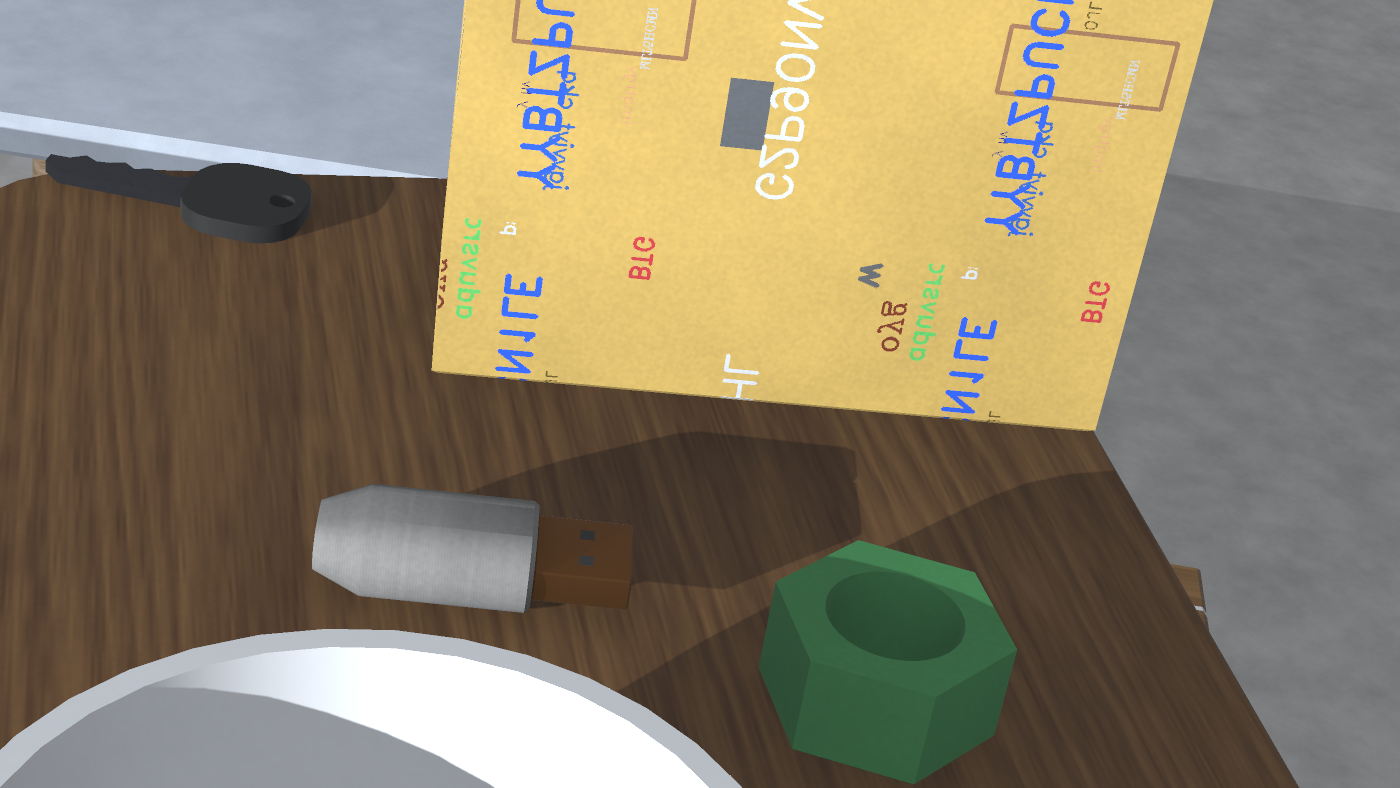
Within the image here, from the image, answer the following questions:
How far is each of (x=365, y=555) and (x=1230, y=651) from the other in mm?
1798

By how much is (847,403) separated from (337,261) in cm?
8.0

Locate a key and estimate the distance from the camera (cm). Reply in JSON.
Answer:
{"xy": [203, 195], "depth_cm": 36.8}

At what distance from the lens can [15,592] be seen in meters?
0.289

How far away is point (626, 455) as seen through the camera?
1.086ft

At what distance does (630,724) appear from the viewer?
248mm

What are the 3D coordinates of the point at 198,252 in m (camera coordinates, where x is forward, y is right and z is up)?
(0.360, -0.075, 0.021)

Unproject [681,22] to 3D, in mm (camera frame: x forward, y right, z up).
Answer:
(313, -2, 48)

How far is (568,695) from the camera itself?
0.824ft

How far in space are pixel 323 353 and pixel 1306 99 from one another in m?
2.790

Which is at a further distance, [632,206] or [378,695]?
[632,206]

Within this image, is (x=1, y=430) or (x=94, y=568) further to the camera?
(x=1, y=430)

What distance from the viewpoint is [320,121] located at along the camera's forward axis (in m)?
1.585

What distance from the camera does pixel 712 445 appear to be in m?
0.336

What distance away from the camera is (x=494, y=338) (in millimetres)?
338

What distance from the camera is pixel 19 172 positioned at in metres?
2.397

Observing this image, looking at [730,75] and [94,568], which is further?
[730,75]

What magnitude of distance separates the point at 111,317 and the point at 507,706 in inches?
4.61
